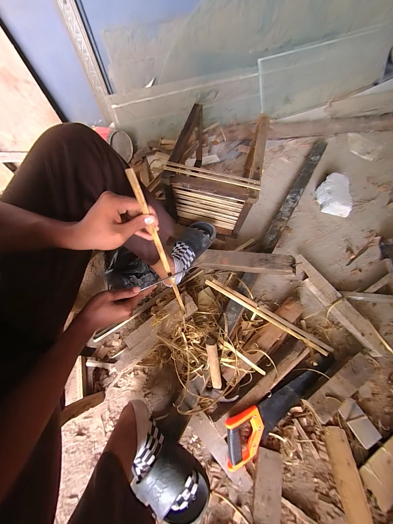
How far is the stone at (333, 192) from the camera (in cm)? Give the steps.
Edge pixels: (333, 172), (333, 216)
Physical span ≈ 21.0 cm
Apparent span = 216 − 172 = 44 px
Focal length ≈ 180 px
Depth = focal length × physical span / apparent span = 180 × 21.0 / 44 = 85.9 cm
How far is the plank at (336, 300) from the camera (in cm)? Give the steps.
Edge pixels: (295, 262), (385, 354)
Physical span ≈ 47.6 cm
Apparent span = √((385 − 295)² + (354 − 262)²) = 129 px
Depth = focal length × physical span / apparent span = 180 × 47.6 / 129 = 66.4 cm
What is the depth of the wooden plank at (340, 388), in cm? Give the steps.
Edge pixels: (314, 414), (372, 359)
Physical span ≈ 23.8 cm
Apparent span = √((372 − 314)² + (414 − 359)²) = 80 px
Depth = focal length × physical span / apparent span = 180 × 23.8 / 80 = 53.5 cm
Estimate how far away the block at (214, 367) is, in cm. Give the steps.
Edge pixels: (210, 338), (218, 389)
Physical span ≈ 14.9 cm
Apparent span = √((218 − 210)² + (389 − 338)²) = 52 px
Depth = focal length × physical span / apparent span = 180 × 14.9 / 52 = 51.6 cm
